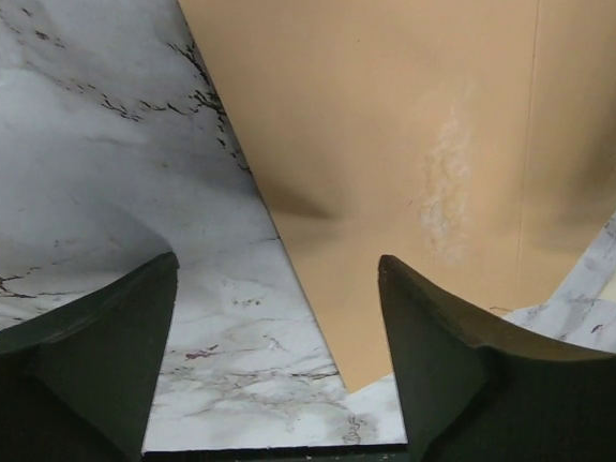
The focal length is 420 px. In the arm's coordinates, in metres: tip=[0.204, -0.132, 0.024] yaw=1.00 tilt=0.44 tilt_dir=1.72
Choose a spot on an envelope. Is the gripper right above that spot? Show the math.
Envelope: at (429, 102)
Spot straight below the gripper: (265, 239)
Error right in the picture ≈ 0.060 m
Error up in the picture ≈ 0.048 m
Picture right, in the arm's axes = (cos(yaw), sin(yaw)) = (cos(1.00), sin(1.00)) = (0.540, 0.841)
Picture up, in the arm's axes = (-sin(yaw), cos(yaw)) = (-0.841, 0.540)
Move = error right · picture right + error up · picture up = 0.060 · (0.540, 0.841) + 0.048 · (-0.841, 0.540) = (-0.008, 0.076) m
Goal = tip + move = (0.204, -0.132) + (-0.008, 0.076) = (0.196, -0.056) m
Length of the move = √((-0.008)² + 0.076²) = 0.076 m
Lined up (within 0.02 m)? 0.076 ≥ 0.02, so no
